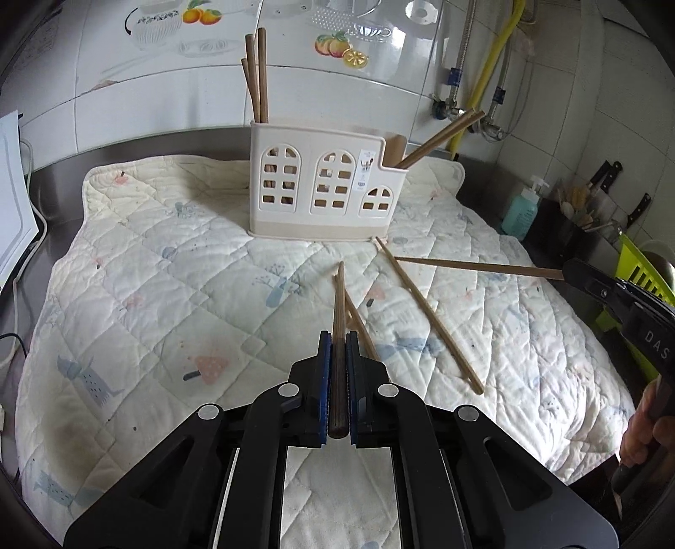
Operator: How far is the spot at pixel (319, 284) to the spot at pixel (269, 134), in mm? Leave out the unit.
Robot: 169
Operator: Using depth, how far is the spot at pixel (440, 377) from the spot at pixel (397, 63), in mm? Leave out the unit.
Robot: 511
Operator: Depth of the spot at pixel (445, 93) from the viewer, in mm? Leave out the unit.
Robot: 429
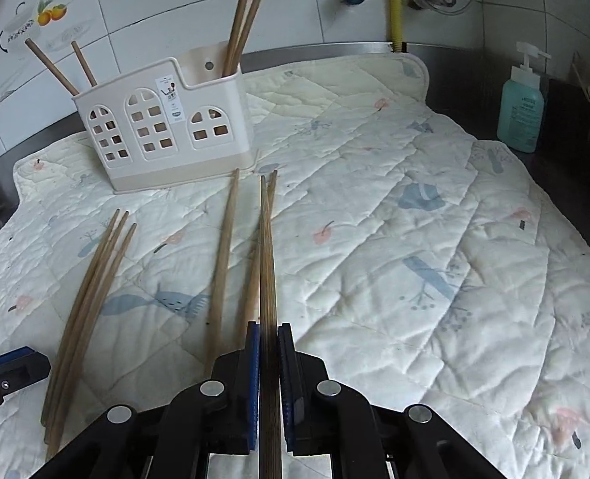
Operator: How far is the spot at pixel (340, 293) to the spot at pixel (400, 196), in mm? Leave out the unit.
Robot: 118
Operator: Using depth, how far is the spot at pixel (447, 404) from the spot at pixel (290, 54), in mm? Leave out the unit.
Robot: 464
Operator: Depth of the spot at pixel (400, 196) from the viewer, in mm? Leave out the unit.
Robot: 248
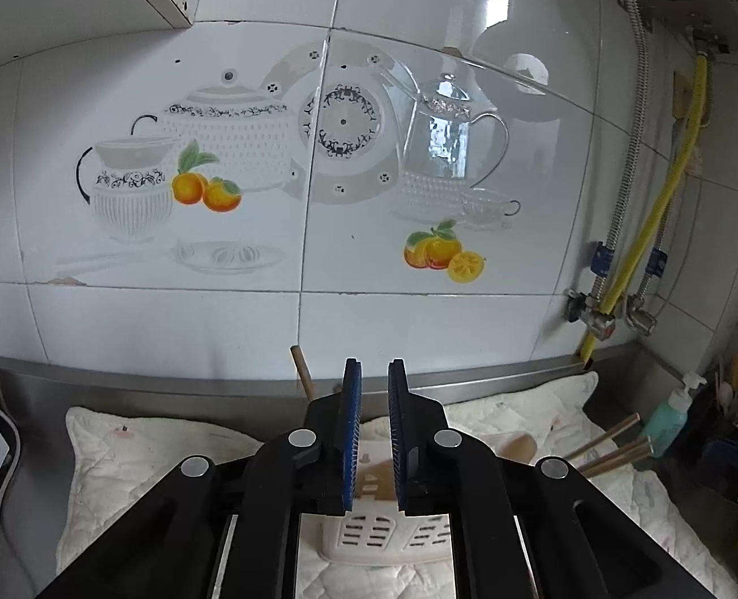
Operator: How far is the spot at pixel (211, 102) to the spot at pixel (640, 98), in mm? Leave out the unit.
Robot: 473
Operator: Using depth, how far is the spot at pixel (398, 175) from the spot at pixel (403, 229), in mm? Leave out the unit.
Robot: 55
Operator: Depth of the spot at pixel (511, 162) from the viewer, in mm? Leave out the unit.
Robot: 333
